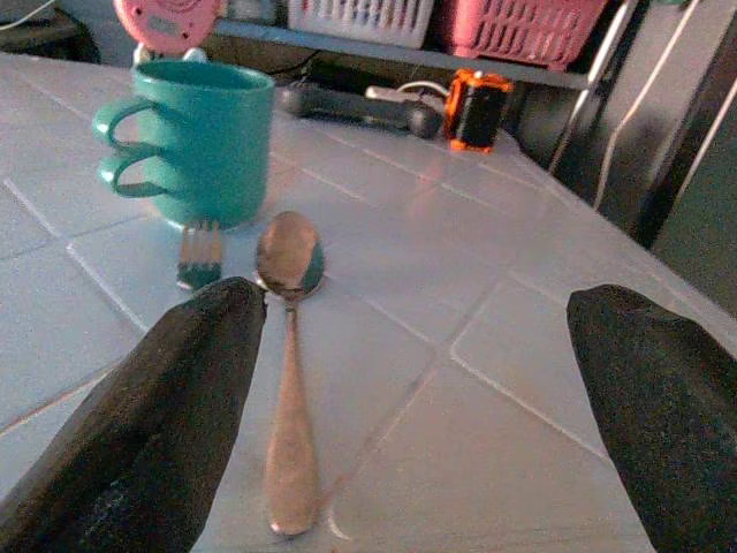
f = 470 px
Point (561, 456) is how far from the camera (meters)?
0.195 meters
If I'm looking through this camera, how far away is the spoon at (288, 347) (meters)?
0.223 meters
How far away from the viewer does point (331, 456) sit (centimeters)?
17.6 centimeters
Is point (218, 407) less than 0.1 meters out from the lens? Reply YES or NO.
YES
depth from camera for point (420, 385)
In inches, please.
8.6 inches
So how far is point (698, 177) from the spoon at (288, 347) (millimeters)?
687 millimeters
